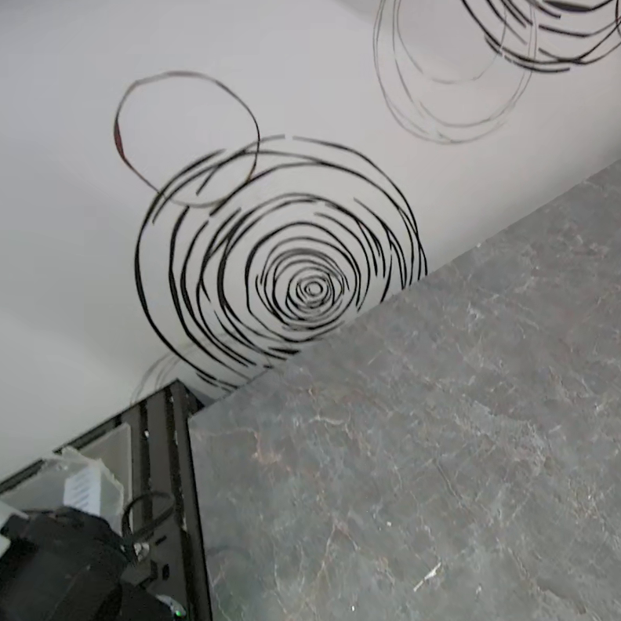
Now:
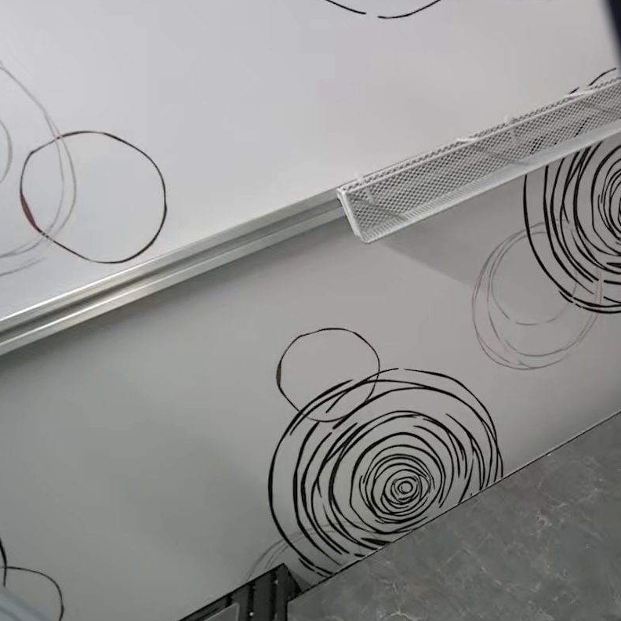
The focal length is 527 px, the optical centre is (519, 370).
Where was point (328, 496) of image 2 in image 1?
[218, 301]
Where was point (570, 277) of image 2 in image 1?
[497, 17]
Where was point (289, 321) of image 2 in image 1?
[116, 58]
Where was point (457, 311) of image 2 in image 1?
[354, 58]
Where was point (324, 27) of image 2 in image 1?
out of view
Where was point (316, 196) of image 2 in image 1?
out of view
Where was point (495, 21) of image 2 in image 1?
out of view
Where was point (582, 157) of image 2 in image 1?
out of view
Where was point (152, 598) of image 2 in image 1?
[17, 425]
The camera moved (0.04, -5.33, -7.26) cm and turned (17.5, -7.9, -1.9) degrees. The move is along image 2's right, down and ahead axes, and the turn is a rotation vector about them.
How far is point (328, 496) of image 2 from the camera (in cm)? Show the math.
In image 1: (218, 301)
Lens distortion: small, but non-square pixels can throw off triangulation
Depth ≈ 71.0 cm
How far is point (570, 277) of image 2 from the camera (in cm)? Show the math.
In image 1: (497, 17)
Lens distortion: small, but non-square pixels can throw off triangulation
Depth ≈ 75.6 cm
